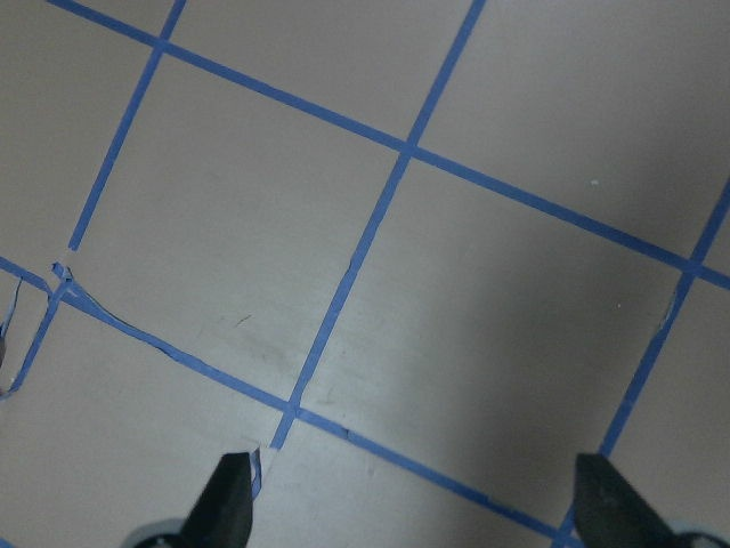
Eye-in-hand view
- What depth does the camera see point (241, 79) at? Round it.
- 46 cm
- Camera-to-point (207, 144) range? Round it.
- 46 cm
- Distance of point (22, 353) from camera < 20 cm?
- No
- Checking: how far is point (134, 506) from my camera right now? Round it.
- 47 cm
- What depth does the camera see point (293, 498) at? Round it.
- 45 cm
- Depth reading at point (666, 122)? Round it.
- 41 cm
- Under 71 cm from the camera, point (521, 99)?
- Yes
